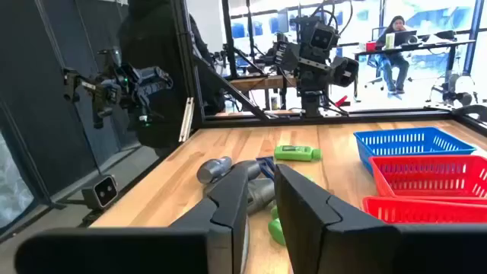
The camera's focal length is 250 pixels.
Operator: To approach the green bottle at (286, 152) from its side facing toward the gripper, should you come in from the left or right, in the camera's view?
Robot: left
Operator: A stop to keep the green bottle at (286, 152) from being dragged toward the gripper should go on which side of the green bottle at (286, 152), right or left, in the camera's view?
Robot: left
